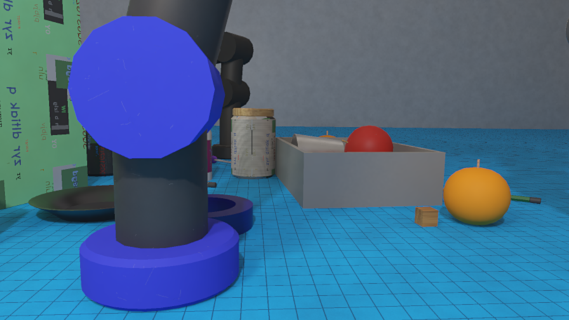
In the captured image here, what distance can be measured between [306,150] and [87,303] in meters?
0.489

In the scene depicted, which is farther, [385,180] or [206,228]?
[385,180]

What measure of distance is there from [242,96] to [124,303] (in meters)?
0.845

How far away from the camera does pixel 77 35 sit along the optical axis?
24.22 inches

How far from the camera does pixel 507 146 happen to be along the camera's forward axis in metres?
1.582

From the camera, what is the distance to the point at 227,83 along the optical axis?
1.022 m

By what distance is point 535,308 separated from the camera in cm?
27.2

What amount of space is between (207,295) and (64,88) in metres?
0.468

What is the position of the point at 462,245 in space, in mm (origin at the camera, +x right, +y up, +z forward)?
(176, -85, 399)

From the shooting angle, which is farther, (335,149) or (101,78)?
(335,149)

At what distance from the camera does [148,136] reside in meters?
0.253

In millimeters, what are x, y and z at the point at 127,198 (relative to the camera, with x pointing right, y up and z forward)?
(-108, -26, 275)

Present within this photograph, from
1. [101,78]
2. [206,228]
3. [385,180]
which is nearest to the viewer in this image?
[101,78]

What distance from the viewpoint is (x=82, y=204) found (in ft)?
1.736

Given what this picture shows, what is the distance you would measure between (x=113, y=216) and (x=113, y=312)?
0.750ft

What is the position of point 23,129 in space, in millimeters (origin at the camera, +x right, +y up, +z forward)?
(-347, 41, 534)

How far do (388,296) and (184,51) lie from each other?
21.7 centimetres

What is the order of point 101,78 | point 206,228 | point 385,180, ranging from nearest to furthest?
point 101,78 < point 206,228 < point 385,180

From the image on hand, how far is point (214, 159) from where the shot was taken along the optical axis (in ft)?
3.139

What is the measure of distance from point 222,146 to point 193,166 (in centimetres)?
76.5

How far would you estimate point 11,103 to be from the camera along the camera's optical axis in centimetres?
51.6

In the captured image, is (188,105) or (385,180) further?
(385,180)

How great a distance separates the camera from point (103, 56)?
24.5 centimetres
